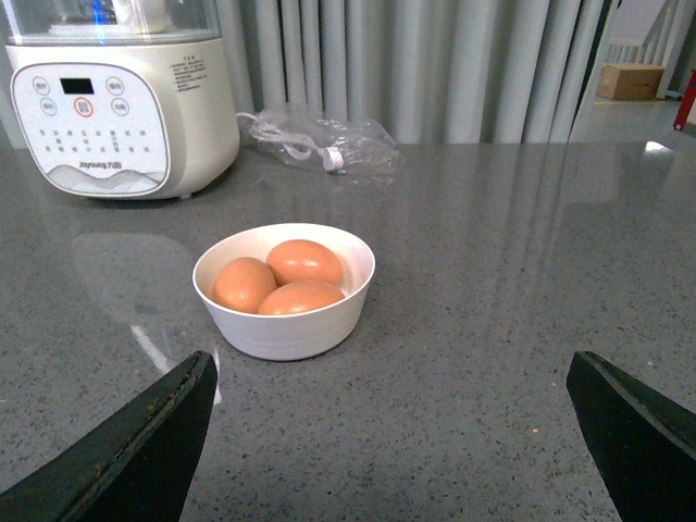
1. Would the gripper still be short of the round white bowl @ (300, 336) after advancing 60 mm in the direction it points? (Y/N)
Y
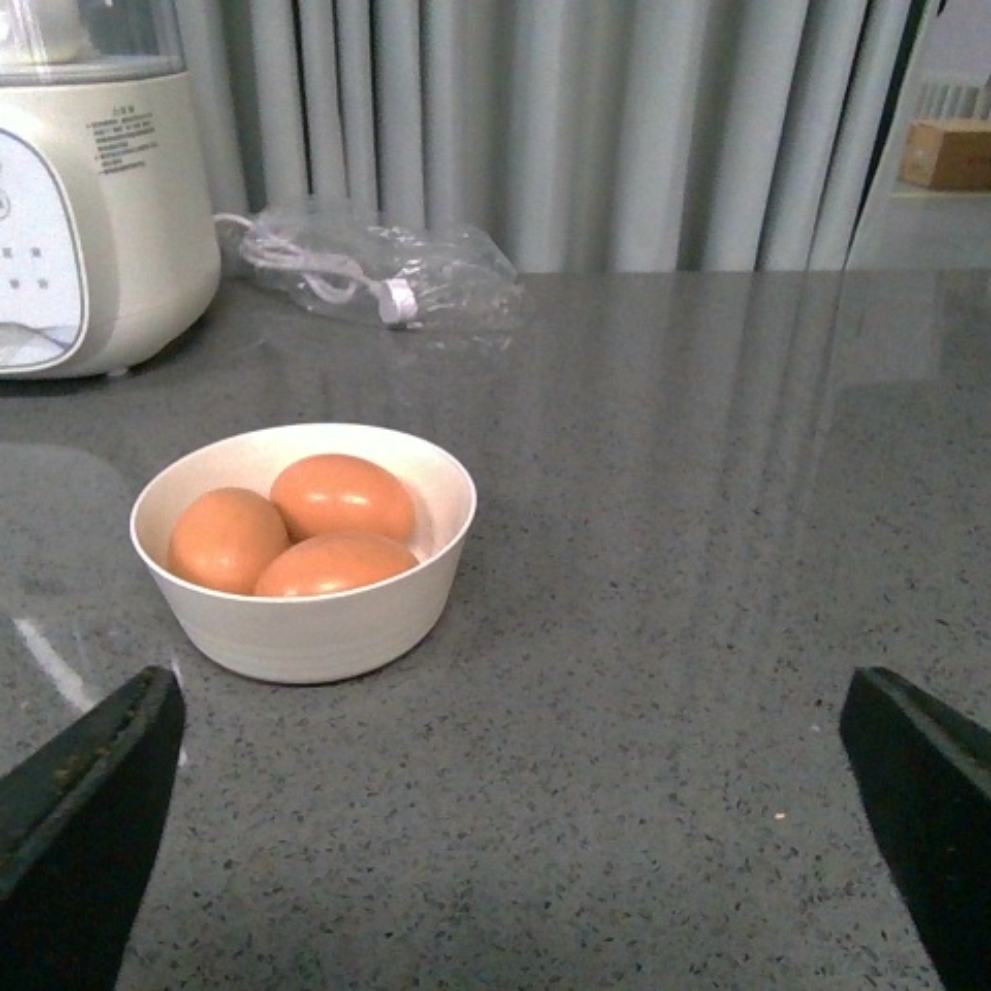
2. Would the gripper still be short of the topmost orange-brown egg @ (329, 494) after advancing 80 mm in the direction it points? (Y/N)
Y
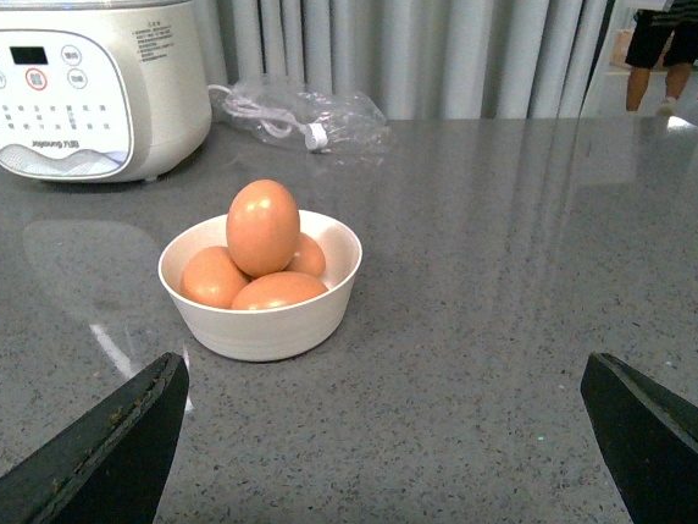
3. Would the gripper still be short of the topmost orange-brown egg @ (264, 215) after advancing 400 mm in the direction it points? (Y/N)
N
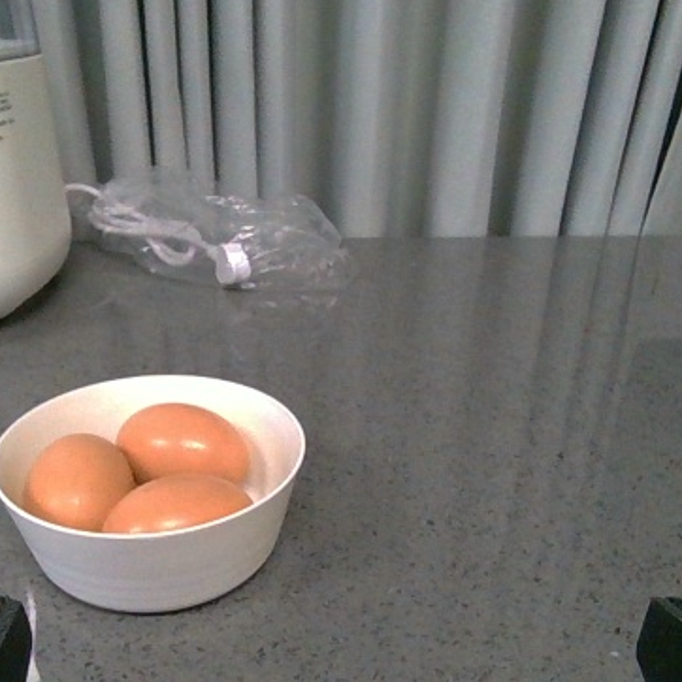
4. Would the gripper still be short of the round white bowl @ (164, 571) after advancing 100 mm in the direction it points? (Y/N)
Y
